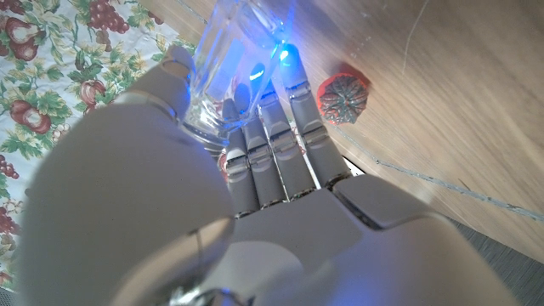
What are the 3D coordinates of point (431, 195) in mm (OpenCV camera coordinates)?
(298, 63, 347)

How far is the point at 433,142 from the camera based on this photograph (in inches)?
7.08

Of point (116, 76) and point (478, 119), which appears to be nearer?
point (478, 119)

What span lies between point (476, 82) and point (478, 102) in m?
0.02

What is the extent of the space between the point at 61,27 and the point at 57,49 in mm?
51

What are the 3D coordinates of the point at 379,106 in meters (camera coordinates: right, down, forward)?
(0.109, -0.045, 0.185)

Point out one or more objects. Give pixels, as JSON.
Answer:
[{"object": "salt shaker", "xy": [230, 68]}]

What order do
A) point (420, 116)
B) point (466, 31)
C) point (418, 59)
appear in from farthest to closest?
point (420, 116) → point (418, 59) → point (466, 31)

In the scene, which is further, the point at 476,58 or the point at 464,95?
the point at 464,95

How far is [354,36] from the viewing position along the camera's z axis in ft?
0.41

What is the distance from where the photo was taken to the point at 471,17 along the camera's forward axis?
3.02 inches

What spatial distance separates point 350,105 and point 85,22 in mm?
679

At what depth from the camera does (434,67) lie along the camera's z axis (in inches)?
4.22

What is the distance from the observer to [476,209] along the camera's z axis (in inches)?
10.56

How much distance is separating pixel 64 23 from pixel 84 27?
45 millimetres

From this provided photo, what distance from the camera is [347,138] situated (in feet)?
1.22

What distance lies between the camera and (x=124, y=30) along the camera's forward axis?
0.50 metres

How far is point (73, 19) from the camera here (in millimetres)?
478
